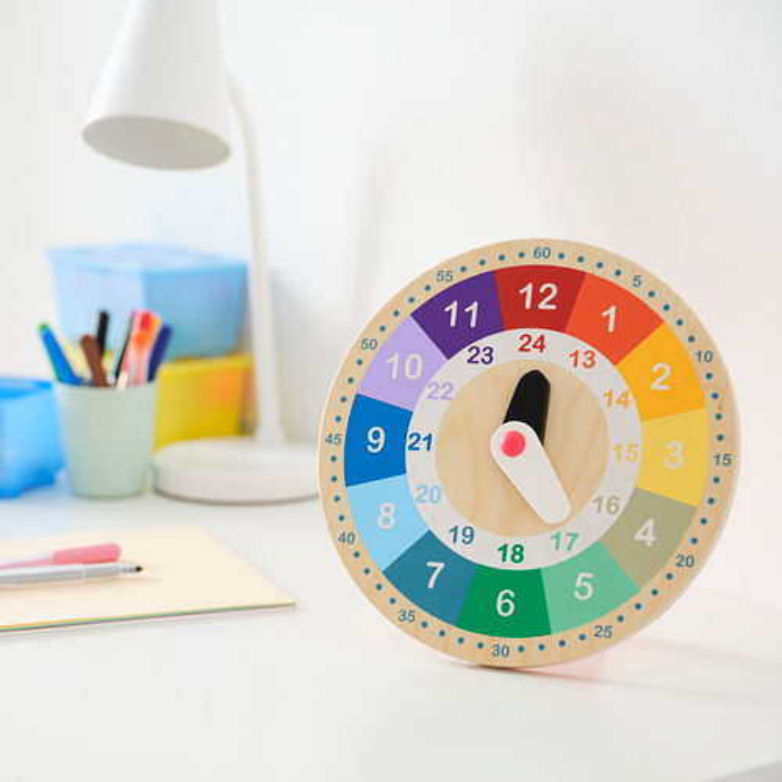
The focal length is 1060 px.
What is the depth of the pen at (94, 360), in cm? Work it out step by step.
Edges: (86, 334), (102, 387)
Physical span across the view ≈ 5.2 cm
Span in pixels = √((102 - 86)² + (387 - 334)²) = 55 px
Distance = focal length × physical span / span in pixels = 1060 × 5.2 / 55 = 100.2 cm
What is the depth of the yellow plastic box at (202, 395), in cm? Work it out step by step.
Edges: (155, 403), (247, 404)
Physical span across the view ≈ 10.2 cm
Span in pixels = √((247 - 155)² + (404 - 403)²) = 92 px
Distance = focal length × physical span / span in pixels = 1060 × 10.2 / 92 = 117.5 cm
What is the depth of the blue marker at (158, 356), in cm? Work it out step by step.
Edges: (168, 325), (147, 380)
Physical span across the view ≈ 5.8 cm
Span in pixels = √((168 - 147)² + (380 - 325)²) = 59 px
Distance = focal length × physical span / span in pixels = 1060 × 5.8 / 59 = 104.2 cm
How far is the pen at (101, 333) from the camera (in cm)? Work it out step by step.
Edges: (106, 310), (100, 353)
Physical span across the view ≈ 4.4 cm
Span in pixels = √((106 - 100)² + (353 - 310)²) = 43 px
Distance = focal length × physical span / span in pixels = 1060 × 4.4 / 43 = 108.5 cm
